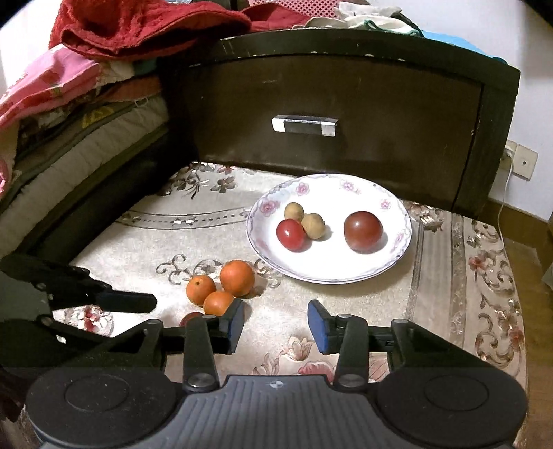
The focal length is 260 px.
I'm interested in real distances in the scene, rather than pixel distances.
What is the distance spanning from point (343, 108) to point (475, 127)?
0.17m

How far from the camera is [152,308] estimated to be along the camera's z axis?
18.6 cm

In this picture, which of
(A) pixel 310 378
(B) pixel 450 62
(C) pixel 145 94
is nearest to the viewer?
(A) pixel 310 378

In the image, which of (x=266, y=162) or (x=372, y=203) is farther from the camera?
(x=266, y=162)

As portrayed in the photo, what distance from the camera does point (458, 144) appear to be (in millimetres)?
239

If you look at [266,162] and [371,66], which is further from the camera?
[266,162]

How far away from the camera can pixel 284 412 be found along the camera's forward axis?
0.05 meters

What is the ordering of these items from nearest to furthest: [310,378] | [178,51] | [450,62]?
[310,378], [450,62], [178,51]

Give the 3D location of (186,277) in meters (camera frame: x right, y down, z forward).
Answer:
(-0.102, 0.038, 0.271)

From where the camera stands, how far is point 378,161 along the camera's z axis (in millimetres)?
312

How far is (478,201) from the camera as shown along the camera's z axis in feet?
0.87

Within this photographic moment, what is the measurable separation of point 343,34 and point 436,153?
18.4 centimetres

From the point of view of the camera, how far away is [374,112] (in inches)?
10.61

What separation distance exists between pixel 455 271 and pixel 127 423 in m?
0.30

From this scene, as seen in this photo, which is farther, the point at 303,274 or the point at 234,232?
the point at 234,232

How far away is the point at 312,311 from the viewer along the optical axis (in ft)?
0.39

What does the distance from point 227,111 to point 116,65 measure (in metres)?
0.21

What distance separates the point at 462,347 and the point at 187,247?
1.057 ft

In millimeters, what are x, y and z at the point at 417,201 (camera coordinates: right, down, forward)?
(197, -59, 321)

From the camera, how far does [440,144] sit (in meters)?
0.25

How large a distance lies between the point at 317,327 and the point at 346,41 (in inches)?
11.67

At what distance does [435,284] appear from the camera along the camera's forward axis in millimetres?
225

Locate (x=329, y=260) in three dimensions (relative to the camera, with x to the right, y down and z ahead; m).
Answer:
(0.053, 0.019, 0.261)
